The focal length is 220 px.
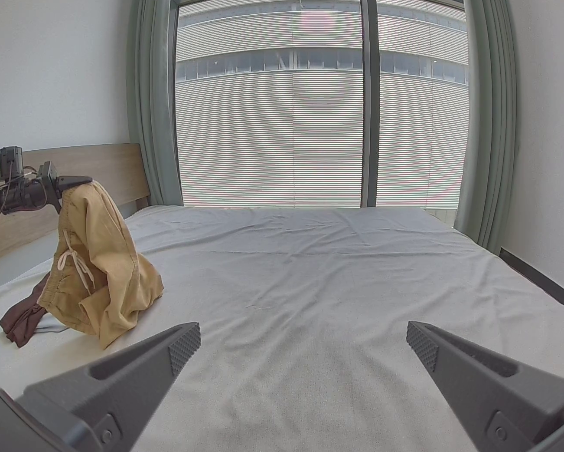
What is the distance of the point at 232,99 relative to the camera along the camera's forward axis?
141.5 cm

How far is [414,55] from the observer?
1095mm

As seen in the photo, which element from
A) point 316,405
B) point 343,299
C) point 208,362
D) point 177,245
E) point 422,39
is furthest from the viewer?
point 422,39

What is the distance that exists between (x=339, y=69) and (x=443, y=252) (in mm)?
1308

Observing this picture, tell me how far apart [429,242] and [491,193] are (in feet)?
2.912

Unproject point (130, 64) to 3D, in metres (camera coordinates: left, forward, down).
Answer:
(1.137, 1.233, -1.146)

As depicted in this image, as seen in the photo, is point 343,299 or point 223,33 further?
point 223,33

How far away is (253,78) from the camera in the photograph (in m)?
1.357

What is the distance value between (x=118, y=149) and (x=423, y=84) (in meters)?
2.065

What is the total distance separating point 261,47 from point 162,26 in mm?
730

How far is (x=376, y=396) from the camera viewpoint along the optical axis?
301 millimetres

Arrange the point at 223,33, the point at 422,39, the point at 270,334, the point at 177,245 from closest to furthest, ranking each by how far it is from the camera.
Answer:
the point at 270,334 < the point at 177,245 < the point at 422,39 < the point at 223,33

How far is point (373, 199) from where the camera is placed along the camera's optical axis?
55.57 inches

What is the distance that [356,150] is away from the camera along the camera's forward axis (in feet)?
4.746

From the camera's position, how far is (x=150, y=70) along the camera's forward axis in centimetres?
122.2

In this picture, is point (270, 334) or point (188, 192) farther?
point (188, 192)

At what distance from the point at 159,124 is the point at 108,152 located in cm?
39.1

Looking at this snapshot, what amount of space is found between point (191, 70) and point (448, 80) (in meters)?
1.830

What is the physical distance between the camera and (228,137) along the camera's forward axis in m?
1.495

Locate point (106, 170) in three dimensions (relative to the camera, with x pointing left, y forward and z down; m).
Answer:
(1.088, 1.167, -0.321)

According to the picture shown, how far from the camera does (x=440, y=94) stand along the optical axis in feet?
3.743

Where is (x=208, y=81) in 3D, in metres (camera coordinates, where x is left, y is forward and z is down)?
(0.543, 1.392, -1.017)

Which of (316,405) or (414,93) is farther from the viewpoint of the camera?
(414,93)
